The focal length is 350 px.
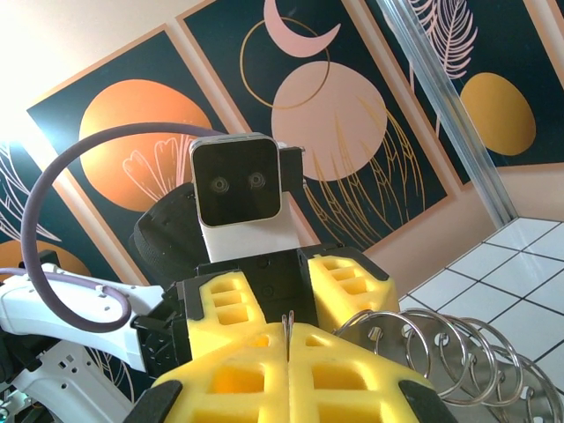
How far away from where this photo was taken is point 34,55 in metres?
0.648

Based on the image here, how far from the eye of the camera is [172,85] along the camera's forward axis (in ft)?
2.273

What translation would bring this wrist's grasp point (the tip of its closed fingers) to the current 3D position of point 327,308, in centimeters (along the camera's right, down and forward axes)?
(1.7, 0.4, 5.1)

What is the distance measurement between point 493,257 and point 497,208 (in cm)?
17.6

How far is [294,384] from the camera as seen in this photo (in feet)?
0.203

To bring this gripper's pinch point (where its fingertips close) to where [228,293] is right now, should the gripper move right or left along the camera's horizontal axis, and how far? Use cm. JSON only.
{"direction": "left", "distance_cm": 2.3}

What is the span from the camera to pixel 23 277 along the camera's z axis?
361mm

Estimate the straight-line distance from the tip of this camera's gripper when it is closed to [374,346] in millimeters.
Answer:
32

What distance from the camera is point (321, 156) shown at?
2.465 feet

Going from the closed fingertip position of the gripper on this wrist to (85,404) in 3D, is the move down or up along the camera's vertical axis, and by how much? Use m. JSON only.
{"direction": "down", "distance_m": 0.180}

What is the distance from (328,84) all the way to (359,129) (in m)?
0.118

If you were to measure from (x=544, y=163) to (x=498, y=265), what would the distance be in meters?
0.210

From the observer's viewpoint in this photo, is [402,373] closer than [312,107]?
Yes

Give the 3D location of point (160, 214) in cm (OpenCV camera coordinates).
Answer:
(-8.3, 0.0, 24.0)

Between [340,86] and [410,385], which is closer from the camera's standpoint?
[410,385]

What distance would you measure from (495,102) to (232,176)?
68.6 centimetres

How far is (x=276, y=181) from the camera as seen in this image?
0.181 m

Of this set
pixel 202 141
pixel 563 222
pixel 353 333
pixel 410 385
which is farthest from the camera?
pixel 563 222

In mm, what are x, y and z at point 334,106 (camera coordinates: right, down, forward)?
(113, -234, 746)

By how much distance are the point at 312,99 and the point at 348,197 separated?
8.88 inches

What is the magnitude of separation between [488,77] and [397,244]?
1.236 feet

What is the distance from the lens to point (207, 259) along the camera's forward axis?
242 mm

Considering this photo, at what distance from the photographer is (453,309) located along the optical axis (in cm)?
61.0

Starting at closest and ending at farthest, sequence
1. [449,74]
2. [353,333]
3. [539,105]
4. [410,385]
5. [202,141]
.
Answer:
[410,385] → [353,333] → [202,141] → [539,105] → [449,74]

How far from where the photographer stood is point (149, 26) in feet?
2.216

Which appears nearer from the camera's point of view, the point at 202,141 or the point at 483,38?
the point at 202,141

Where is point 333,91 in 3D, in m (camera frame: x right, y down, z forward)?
(0.111, -0.265, 0.743)
